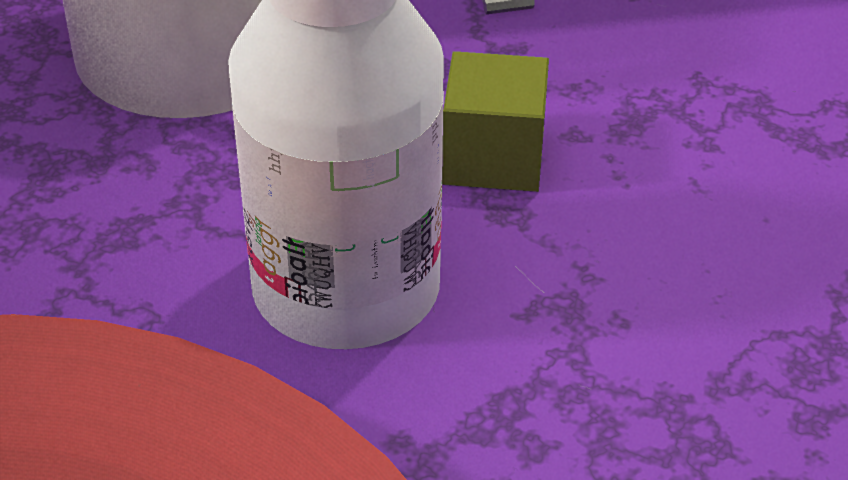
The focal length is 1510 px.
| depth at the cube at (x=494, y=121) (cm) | 41.7 |
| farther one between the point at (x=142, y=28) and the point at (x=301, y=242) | point at (x=142, y=28) |
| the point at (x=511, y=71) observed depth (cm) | 42.9 |
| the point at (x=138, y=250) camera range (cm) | 41.5 |
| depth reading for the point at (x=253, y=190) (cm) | 36.5 |
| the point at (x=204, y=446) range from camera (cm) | 34.6 |
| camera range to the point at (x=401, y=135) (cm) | 34.7 |
